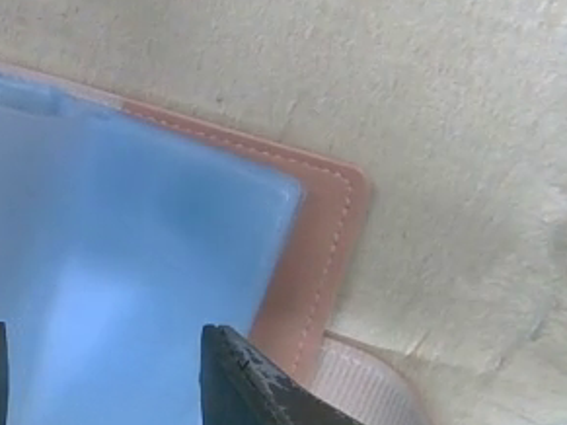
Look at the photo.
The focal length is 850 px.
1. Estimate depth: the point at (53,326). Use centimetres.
19.6 centimetres
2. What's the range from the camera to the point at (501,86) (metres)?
0.185 metres
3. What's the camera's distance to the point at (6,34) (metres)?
0.197 metres
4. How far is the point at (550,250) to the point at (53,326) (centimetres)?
11.1 centimetres
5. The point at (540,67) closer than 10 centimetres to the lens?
no
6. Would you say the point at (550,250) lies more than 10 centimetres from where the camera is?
yes
